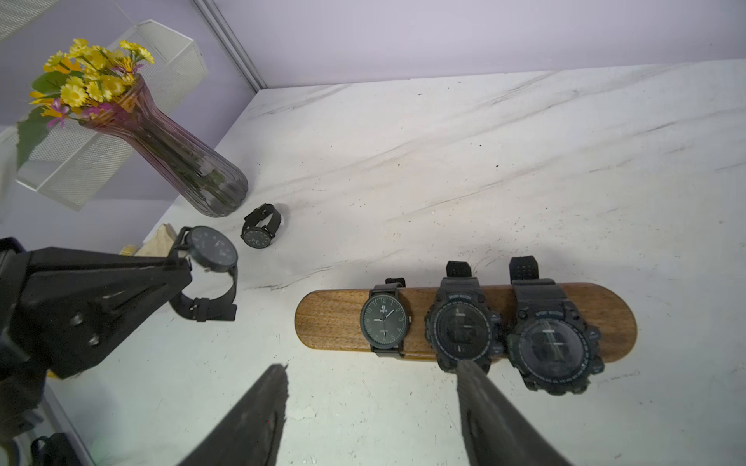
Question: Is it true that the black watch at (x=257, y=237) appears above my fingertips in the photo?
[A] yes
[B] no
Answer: A

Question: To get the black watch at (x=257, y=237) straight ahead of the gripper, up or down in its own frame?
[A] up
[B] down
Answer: B

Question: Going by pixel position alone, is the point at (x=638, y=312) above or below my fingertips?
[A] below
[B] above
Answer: B

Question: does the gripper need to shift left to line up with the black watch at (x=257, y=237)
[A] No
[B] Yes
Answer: B

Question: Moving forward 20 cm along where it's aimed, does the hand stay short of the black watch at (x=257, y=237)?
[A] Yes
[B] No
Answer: A

